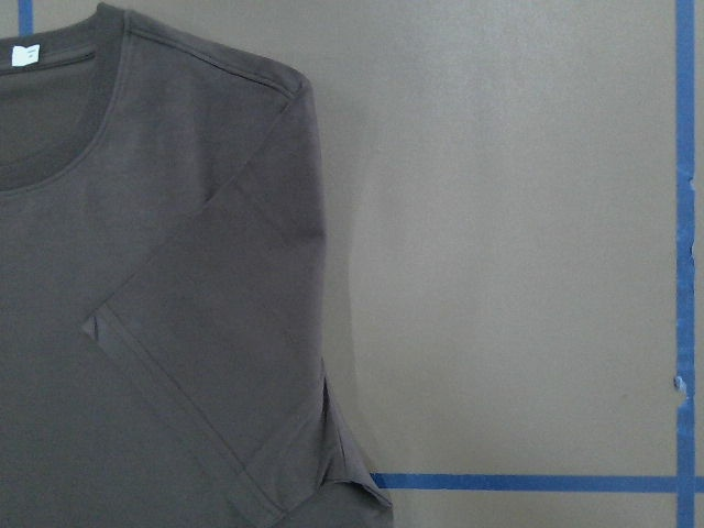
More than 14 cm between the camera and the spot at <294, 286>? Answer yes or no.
yes
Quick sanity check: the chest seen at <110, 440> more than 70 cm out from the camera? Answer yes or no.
no
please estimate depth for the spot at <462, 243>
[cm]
Its depth is about 30.5 cm.
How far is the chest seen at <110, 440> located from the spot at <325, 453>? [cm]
Roughly 14.0 cm.
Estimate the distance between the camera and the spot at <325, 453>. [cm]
Around 31.3 cm.
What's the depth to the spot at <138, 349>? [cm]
I'd say 32.4 cm.
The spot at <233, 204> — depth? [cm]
31.7 cm or so.
